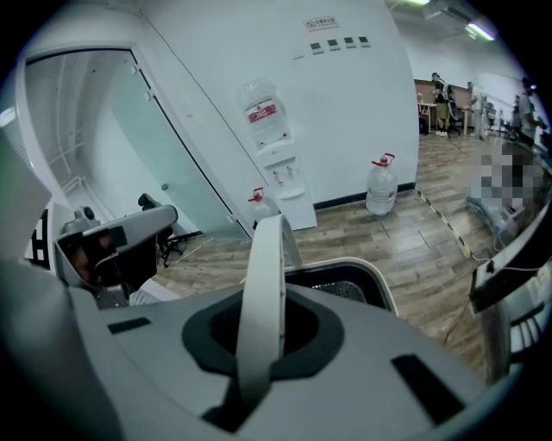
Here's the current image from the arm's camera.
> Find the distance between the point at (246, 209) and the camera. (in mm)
Roughly 1416 millimetres
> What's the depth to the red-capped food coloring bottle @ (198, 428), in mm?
Not in view
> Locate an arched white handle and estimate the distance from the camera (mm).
(263, 276), 80 millimetres
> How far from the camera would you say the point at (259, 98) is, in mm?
Roughly 621 millimetres
